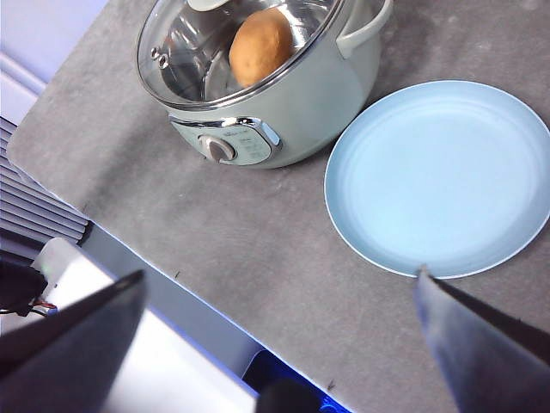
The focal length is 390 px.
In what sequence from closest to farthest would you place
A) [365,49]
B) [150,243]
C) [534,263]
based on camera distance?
[534,263] → [365,49] → [150,243]

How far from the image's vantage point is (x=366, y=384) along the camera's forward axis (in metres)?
0.333

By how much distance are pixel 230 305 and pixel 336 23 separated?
294mm

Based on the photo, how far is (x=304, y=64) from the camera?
1.089ft

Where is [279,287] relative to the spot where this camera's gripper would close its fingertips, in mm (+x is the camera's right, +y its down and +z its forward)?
(-2, 60, 267)

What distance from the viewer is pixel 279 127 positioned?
0.372m

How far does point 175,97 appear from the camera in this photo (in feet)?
1.288

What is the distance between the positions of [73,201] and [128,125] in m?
0.144

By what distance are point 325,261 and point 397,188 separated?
10.2cm

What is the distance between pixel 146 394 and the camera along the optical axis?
43.4 centimetres

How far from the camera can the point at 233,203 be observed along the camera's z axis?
18.42 inches

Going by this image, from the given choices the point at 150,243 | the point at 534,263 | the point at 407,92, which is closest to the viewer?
the point at 534,263

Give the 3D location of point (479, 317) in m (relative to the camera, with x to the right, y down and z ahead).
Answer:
(0.050, 0.028, 0.099)

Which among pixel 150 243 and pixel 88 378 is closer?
pixel 88 378

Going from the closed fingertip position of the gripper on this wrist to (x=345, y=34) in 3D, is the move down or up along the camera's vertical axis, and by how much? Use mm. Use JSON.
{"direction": "up", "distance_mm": 174}

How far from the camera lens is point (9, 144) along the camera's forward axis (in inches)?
29.25

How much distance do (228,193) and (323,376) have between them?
0.775ft

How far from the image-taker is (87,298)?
0.105 meters

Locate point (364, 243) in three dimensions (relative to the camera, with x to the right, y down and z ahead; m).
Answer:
(0.079, 0.036, 0.371)

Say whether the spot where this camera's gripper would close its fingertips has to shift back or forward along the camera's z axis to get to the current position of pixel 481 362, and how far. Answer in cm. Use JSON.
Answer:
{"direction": "back", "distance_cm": 3.6}

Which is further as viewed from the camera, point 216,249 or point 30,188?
point 30,188

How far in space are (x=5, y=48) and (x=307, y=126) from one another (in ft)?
4.220

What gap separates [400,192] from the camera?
0.381 m

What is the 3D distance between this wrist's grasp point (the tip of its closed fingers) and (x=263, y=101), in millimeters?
241

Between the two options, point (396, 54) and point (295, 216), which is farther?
point (396, 54)

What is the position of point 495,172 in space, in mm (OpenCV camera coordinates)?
(193, -30, 352)

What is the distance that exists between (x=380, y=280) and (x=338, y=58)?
20.7 cm
